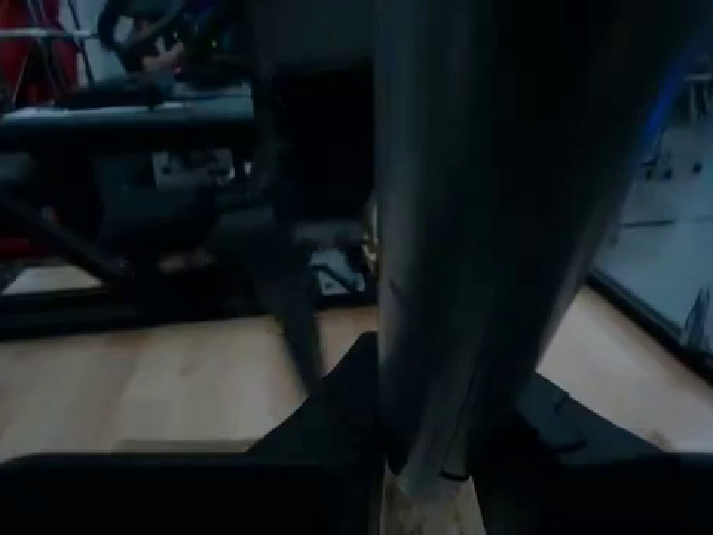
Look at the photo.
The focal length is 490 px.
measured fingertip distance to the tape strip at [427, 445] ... 4 cm
